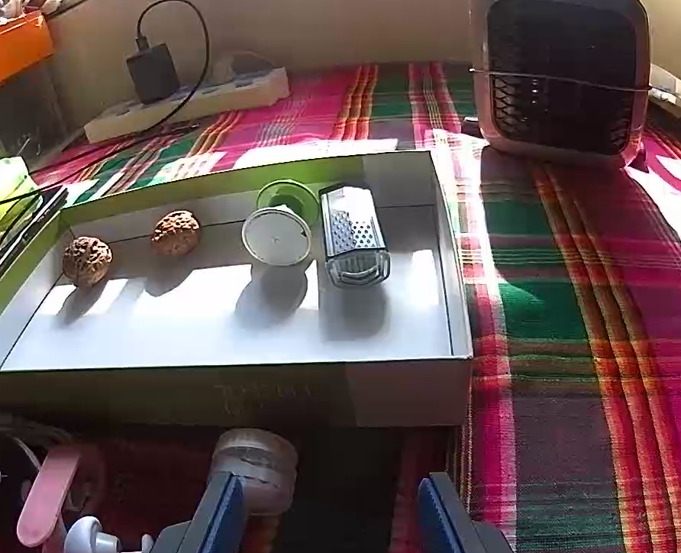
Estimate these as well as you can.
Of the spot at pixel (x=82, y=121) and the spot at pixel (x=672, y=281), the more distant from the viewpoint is the spot at pixel (x=82, y=121).
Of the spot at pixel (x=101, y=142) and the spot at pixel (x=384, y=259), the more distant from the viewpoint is the spot at pixel (x=101, y=142).
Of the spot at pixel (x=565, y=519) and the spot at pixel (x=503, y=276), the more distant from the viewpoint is the spot at pixel (x=503, y=276).
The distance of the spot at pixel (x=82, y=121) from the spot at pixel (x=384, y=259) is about 658 millimetres.
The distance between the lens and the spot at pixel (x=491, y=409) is 157 millimetres.
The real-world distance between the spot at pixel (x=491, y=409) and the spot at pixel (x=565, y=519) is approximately 49 millimetres.
